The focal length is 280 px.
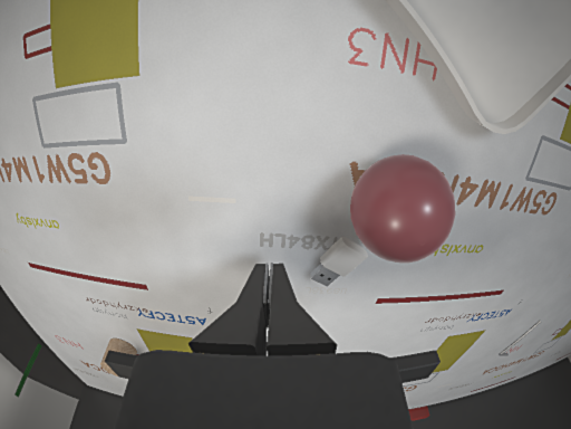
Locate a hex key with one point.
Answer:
(519, 339)

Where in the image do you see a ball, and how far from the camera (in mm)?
(403, 208), 87 mm

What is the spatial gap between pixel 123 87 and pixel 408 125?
12.2 centimetres

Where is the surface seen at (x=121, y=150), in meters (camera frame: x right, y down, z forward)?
(-0.076, -0.029, 0.113)

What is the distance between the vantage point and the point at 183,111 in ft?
0.344

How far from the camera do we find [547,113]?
9.8cm

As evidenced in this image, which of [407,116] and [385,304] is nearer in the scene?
[407,116]

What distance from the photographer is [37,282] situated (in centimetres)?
17.2

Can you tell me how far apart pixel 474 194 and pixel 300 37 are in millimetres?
115

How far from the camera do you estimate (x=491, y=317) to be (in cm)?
19.8

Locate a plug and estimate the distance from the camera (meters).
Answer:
(338, 261), 0.141 meters

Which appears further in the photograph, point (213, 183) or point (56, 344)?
point (56, 344)

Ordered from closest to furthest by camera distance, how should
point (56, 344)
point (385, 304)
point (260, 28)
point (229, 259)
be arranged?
point (260, 28) < point (229, 259) < point (385, 304) < point (56, 344)

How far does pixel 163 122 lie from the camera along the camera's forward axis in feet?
0.351

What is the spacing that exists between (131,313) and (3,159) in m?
0.142

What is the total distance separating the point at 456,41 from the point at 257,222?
121 mm

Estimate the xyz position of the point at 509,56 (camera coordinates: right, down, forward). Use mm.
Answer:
(98, -69, 83)

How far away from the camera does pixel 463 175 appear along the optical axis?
4.76 inches

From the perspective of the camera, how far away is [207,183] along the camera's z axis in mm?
124

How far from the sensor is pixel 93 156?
0.374ft
